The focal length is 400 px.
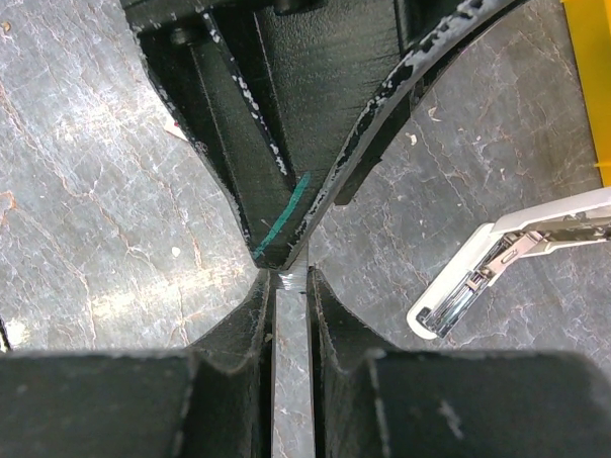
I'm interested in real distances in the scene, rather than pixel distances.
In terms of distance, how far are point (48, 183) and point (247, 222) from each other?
0.251 meters

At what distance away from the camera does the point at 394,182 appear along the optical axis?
31.0cm

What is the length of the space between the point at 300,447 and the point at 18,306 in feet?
0.838

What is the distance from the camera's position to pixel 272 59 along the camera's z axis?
0.310ft

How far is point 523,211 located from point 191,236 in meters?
0.242

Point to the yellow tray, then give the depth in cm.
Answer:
(605, 78), 27.8 cm

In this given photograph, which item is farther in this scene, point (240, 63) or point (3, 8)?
point (3, 8)

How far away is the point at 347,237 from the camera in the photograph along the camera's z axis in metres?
0.313

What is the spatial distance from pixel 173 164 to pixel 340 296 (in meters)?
0.166

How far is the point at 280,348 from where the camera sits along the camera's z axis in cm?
31.9

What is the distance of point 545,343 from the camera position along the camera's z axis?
32.9cm

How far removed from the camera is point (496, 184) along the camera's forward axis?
0.314m

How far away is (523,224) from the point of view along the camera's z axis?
10.41 inches

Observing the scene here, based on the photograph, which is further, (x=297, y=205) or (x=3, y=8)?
(x=3, y=8)

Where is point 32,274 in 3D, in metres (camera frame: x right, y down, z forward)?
(-0.215, 0.036, 0.304)

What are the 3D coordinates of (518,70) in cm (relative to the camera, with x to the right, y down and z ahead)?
(16.4, -12.2, 30.6)

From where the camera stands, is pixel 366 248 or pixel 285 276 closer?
pixel 285 276

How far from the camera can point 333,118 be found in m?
0.095
